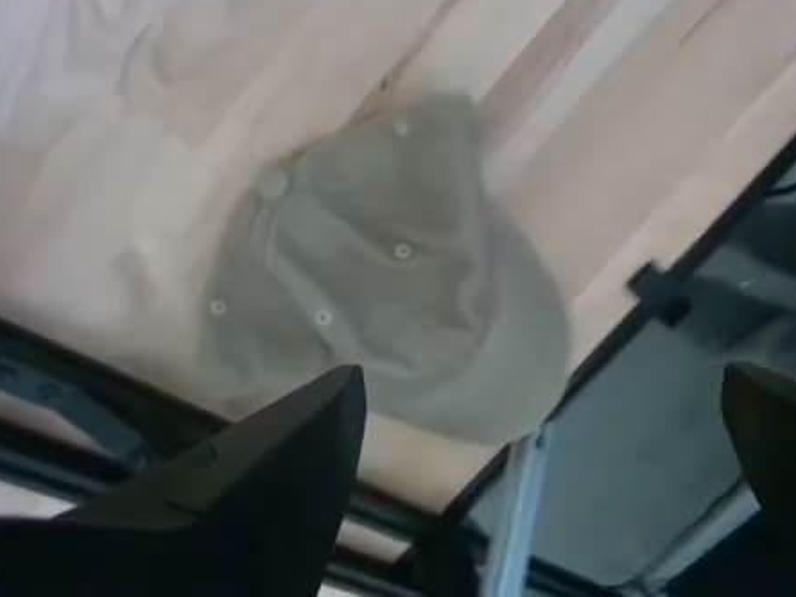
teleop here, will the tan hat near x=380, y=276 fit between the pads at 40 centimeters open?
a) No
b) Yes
b
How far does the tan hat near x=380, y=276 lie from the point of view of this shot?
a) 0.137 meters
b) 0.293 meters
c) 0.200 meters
b
